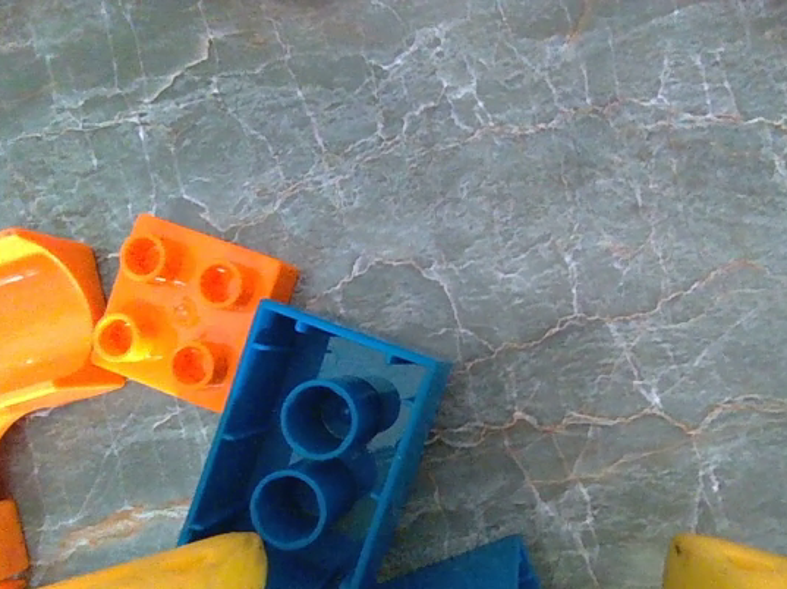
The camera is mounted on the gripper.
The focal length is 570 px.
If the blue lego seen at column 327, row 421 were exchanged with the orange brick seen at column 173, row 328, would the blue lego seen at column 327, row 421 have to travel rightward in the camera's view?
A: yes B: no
B

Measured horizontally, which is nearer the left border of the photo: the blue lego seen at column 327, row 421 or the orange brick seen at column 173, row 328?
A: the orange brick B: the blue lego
A

